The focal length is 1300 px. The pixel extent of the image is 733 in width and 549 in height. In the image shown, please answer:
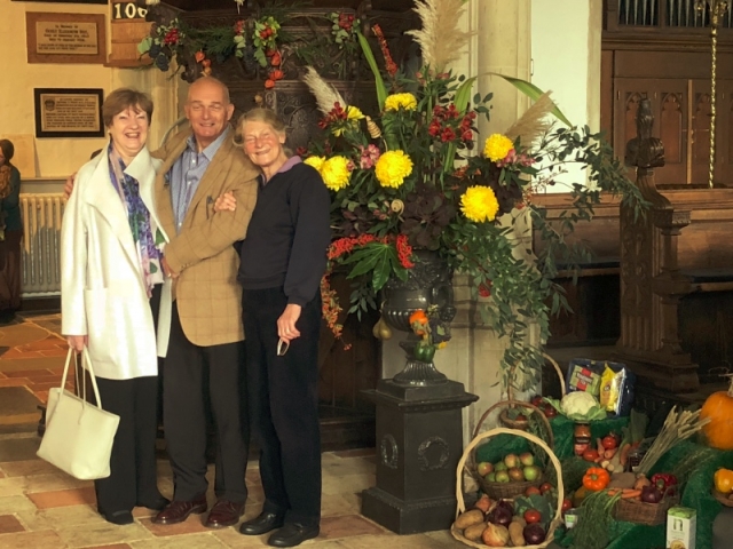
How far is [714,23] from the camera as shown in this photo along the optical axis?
838 cm

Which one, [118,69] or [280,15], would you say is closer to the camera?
[280,15]

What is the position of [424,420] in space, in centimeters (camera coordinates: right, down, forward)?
(22, 56, 497)

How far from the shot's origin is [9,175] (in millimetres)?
10414

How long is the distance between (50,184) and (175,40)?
229 inches

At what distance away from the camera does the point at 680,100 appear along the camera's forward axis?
9.20 meters

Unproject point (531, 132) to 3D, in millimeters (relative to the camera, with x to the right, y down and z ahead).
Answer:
(622, -536, 4902)

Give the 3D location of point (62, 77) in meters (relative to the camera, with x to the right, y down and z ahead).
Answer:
(-2.70, -1.75, 11.57)

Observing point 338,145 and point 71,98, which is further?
point 71,98

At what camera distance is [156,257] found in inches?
195

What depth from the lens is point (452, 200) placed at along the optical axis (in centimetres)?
489

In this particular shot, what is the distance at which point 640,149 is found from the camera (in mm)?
5711

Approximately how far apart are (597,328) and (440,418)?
198cm

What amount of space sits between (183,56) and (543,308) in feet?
7.11

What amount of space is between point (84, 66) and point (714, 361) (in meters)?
7.25

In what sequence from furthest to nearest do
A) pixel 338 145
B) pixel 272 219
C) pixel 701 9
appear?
pixel 701 9
pixel 338 145
pixel 272 219

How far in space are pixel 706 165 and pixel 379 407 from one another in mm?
4903

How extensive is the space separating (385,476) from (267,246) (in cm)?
109

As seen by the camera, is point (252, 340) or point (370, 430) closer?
point (252, 340)

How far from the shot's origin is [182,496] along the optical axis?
5098 millimetres

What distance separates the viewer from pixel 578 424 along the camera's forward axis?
17.3ft

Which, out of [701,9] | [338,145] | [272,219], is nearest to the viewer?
[272,219]

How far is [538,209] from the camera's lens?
522cm
